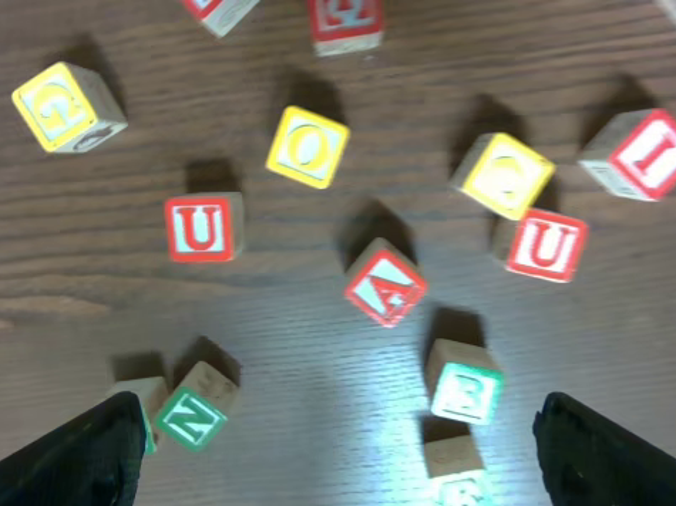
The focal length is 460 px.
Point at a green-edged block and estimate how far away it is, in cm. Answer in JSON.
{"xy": [192, 420], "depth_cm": 23.9}
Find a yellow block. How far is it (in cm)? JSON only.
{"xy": [312, 137], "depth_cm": 20.5}
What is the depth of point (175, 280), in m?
0.255
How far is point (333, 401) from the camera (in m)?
0.268
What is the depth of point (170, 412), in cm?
23.9
